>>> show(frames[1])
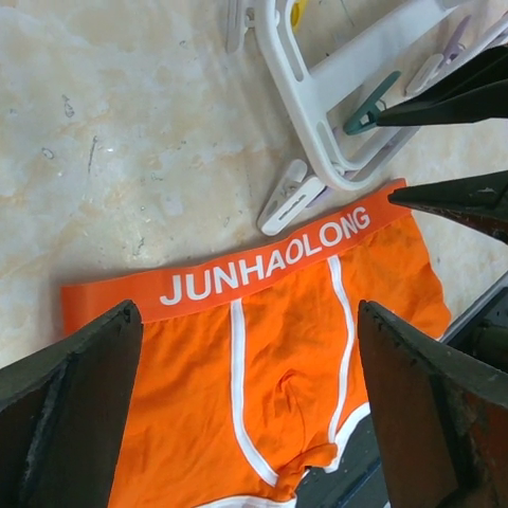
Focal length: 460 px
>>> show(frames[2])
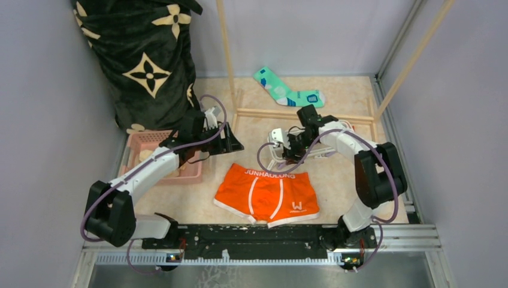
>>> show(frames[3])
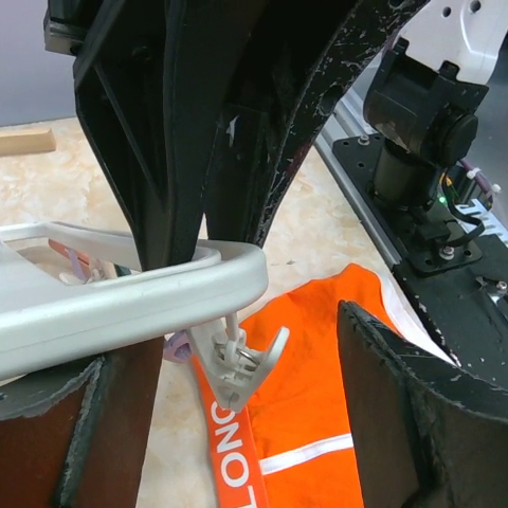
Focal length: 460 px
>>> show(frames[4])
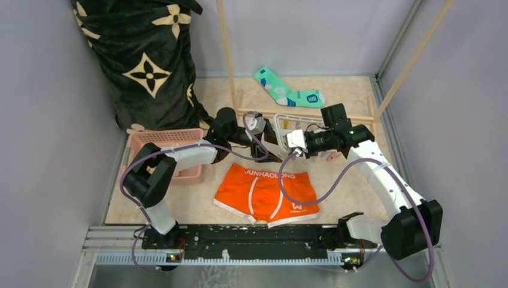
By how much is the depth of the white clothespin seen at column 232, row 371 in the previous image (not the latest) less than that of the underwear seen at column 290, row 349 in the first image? 17.3 cm
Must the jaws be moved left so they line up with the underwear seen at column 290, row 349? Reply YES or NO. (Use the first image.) NO
